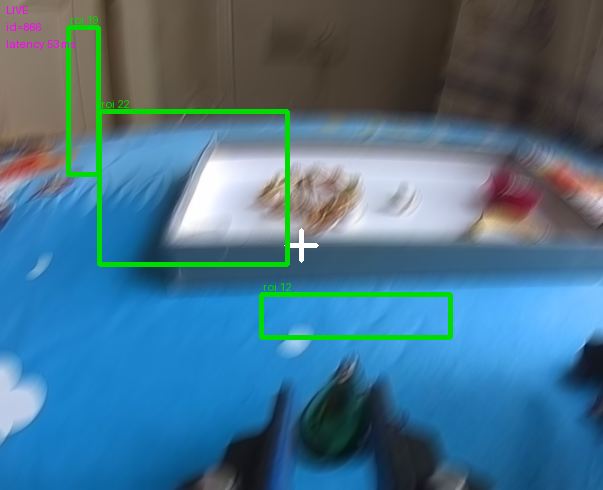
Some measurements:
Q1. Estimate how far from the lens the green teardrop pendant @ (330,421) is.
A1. 0.117 meters

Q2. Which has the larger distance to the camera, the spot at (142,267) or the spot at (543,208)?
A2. The spot at (543,208)

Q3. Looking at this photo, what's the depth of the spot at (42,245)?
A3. 0.283 meters

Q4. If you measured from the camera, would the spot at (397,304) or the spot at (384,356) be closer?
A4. The spot at (384,356)

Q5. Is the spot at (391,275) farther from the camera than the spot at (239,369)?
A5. Yes

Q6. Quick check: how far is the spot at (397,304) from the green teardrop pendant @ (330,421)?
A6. 0.120 meters

